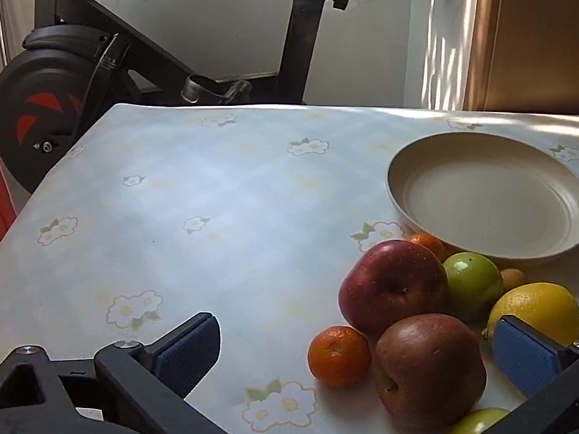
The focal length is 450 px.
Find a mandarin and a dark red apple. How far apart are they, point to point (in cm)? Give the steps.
Mandarin: at (339, 356), depth: about 25.2 cm
Dark red apple: at (431, 368), depth: about 21.5 cm
Gap across the image: about 4.8 cm
Depth gap = 25.2 - 21.5 = 3.7 cm
Straight-line distance = sqrt(gap across the image^2 + depth gap^2) = sqrt(4.8^2 + 3.7^2) = 6.1 cm
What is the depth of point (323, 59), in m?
1.186
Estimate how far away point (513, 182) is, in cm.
43.9
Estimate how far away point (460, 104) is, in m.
0.733
